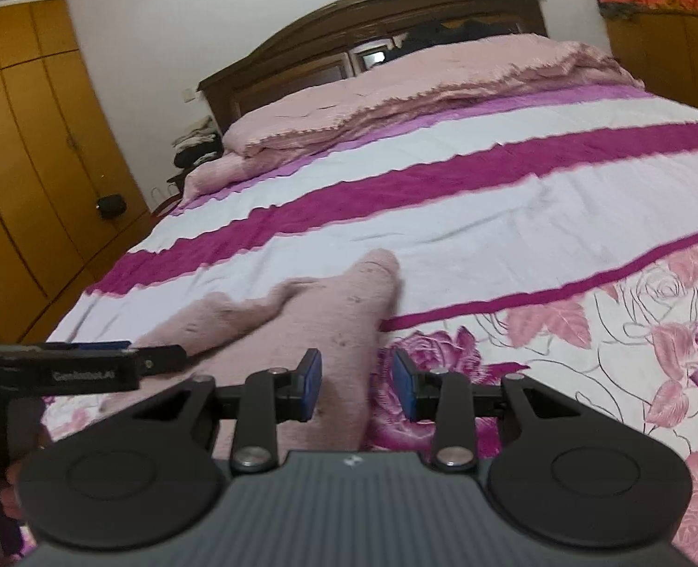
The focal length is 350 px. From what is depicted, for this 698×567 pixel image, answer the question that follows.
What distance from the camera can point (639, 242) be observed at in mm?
224

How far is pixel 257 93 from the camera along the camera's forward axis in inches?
70.51

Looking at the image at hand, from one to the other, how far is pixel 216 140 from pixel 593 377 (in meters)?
2.27

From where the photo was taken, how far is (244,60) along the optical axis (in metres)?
1.69

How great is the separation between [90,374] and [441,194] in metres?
0.42

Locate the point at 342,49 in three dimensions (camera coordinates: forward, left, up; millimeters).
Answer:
(1617, 39, 1310)

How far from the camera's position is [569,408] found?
6.7 centimetres

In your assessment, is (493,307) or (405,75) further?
(405,75)

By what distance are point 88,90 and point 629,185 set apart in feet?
10.12

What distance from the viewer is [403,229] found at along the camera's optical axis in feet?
1.25

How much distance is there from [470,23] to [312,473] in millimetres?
1660

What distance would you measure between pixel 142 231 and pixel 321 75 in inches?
68.39

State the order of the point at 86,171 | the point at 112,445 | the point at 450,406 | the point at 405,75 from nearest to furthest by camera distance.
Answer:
the point at 112,445, the point at 450,406, the point at 405,75, the point at 86,171

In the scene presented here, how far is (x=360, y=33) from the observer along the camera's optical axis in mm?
1557

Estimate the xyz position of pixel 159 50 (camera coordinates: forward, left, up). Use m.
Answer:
(1.693, 1.310, 1.576)

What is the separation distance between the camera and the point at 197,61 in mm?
1747

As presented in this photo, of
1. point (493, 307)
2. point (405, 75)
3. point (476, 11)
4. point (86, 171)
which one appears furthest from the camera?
point (86, 171)

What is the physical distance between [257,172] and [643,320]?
1052mm

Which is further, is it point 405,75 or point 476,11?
point 476,11

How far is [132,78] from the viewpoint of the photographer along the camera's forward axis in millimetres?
1811

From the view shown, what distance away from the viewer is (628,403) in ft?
0.46

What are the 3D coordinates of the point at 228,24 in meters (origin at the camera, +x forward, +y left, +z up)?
(1.593, 0.751, 1.584)
